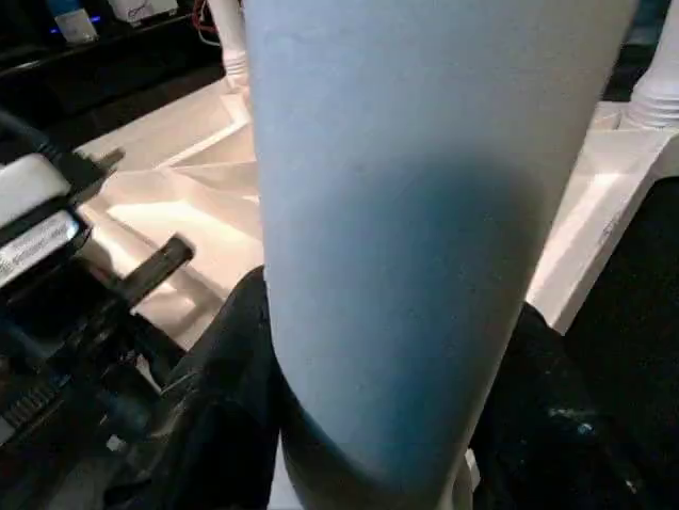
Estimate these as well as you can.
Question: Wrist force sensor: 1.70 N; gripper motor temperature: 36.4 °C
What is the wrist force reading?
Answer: The wrist force sensor reads 1.70 N.

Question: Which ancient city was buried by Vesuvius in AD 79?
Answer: Pompeii was buried by the eruption of Vesuvius in AD 79.

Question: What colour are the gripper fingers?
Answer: The gripper fingers are black.

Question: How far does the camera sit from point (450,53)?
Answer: About 3.9 cm.

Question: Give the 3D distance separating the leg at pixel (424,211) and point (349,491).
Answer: About 5.5 cm.

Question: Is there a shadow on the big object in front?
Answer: Yes, there is.

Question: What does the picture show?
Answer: A large, pale, smooth cylinder fills the middle of the view between black gripper fingers, with a white ridged structure and dark equipment behind it.

